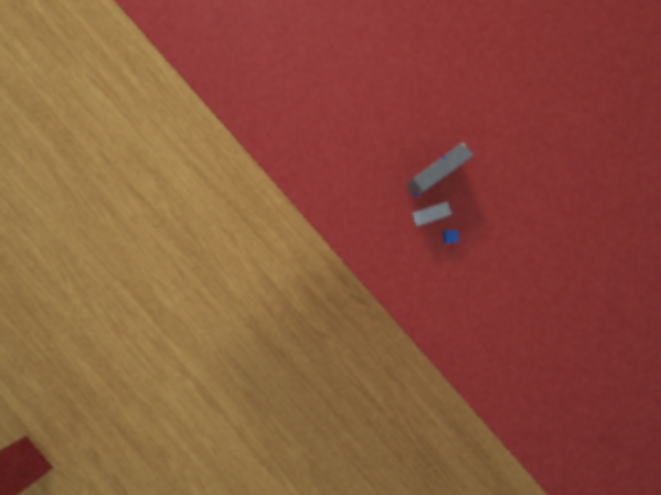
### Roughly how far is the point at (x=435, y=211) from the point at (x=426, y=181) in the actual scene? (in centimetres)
approximately 8.6 cm

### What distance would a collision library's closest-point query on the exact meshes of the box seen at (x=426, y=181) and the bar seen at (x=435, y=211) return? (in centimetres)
approximately 2.4 cm

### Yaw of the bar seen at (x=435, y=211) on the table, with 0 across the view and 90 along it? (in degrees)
approximately 19°

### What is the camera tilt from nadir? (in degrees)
approximately 2°

